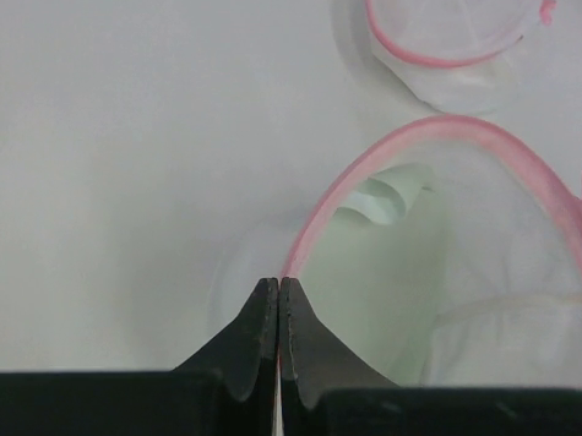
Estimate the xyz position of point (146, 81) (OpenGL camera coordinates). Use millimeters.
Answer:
(-139, 131, -456)

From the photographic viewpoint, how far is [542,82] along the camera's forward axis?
57.2 cm

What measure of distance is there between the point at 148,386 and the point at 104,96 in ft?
1.497

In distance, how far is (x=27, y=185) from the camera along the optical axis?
1.298 feet

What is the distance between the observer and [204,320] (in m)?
0.390

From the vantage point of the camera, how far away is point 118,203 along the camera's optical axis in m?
0.408

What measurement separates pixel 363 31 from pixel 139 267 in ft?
1.161

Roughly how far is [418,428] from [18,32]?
526 millimetres

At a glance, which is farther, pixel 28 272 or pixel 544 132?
pixel 544 132

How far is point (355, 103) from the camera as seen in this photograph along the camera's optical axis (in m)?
0.500

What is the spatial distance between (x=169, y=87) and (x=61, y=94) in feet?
0.321

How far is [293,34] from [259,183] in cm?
18.1

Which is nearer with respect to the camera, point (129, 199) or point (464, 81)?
point (129, 199)

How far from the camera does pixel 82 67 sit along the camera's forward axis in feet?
1.463

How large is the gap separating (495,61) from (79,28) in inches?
16.18

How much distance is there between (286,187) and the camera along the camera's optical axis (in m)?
0.448

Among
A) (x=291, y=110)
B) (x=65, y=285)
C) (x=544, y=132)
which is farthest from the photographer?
(x=544, y=132)

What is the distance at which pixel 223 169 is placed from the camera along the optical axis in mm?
441

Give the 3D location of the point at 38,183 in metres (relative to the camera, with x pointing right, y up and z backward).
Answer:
(-0.214, 0.030, -0.398)

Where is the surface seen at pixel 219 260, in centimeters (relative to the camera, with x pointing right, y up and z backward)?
(-6.1, -3.6, -41.0)

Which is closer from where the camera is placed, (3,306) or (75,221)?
(3,306)

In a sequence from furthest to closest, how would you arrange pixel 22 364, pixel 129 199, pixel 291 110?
pixel 291 110 → pixel 129 199 → pixel 22 364

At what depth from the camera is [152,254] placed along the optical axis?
1.310ft
